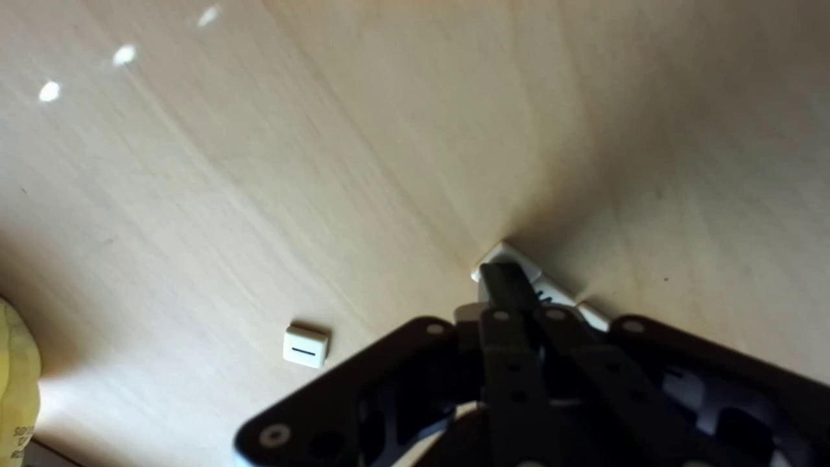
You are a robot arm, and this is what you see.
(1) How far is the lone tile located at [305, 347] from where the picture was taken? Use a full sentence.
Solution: In this image, the depth of the lone tile located at [305, 347] is roughly 206 millimetres.
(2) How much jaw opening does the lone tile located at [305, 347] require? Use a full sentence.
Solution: A grasp on the lone tile located at [305, 347] requires a jaw opening of about 18 millimetres.
